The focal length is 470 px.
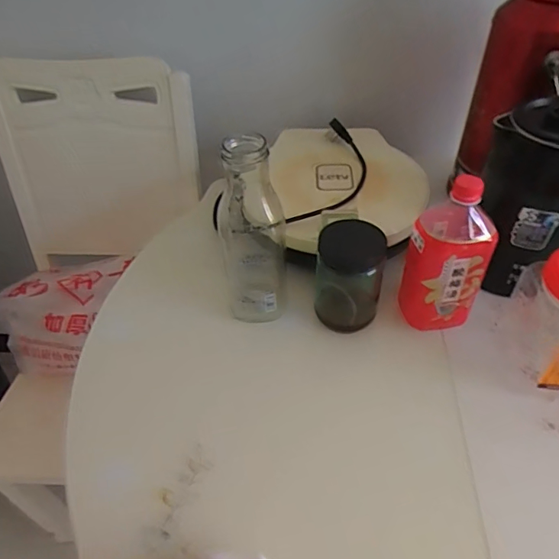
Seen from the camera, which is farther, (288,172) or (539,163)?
(288,172)

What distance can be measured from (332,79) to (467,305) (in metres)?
0.51

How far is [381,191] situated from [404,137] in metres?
0.44

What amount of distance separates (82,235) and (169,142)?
42.6 cm

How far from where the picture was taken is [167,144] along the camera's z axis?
974mm

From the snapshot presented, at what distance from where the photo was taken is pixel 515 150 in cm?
58.3

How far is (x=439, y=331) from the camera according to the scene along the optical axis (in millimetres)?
639

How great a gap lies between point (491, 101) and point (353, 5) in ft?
0.90

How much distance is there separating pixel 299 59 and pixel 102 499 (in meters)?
0.71

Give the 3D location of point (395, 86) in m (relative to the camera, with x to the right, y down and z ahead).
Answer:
(0.236, -0.391, 0.960)

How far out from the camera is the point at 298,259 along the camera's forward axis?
67.5 centimetres

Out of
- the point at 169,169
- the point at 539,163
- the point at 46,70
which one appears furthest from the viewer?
the point at 169,169

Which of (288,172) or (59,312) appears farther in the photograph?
(59,312)

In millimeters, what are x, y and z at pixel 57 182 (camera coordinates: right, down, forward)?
(-515, -224, 1099)

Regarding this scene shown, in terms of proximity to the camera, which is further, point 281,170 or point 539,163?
point 281,170

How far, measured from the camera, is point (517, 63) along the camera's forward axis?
69.1cm

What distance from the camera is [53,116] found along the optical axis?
0.95 meters

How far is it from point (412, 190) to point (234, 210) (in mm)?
299

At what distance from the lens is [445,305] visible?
60.4cm

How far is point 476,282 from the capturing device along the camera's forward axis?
0.58 m

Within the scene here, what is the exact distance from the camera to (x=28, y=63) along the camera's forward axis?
2.950 ft

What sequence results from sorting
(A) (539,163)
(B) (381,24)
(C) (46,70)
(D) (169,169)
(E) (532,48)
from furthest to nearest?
(D) (169,169)
(C) (46,70)
(B) (381,24)
(E) (532,48)
(A) (539,163)

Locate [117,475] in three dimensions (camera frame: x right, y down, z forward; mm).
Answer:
(-185, 224, 541)
